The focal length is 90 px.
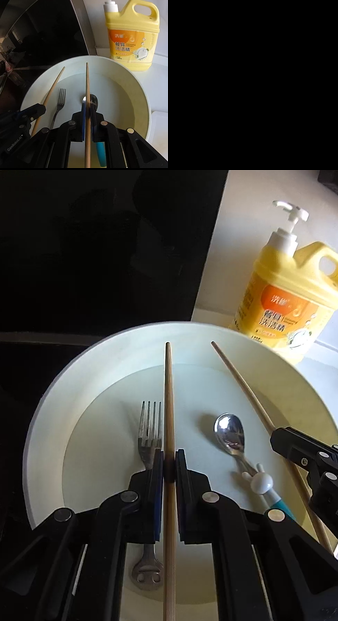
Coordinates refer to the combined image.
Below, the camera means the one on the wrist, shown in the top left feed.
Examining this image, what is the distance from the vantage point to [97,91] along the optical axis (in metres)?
0.209

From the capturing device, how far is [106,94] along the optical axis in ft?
0.650

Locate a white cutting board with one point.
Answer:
[167,131]

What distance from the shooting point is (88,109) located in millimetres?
115

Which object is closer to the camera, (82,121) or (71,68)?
(82,121)

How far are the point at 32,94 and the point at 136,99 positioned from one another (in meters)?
0.263

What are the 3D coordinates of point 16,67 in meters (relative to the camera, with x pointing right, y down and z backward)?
(-0.640, -0.157, -0.606)

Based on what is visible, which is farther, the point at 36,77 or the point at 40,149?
the point at 36,77

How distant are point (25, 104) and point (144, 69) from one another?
0.367 m

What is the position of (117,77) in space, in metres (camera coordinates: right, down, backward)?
(0.080, -0.017, -0.194)

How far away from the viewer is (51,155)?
3.9 centimetres

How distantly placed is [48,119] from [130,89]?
21.3 centimetres

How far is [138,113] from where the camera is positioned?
132 millimetres

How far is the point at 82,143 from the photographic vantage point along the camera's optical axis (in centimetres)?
14.5

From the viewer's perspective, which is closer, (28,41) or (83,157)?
(83,157)

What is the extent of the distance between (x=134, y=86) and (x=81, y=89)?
132 mm

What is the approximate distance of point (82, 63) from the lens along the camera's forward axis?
0.757 feet

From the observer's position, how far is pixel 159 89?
17.7 cm
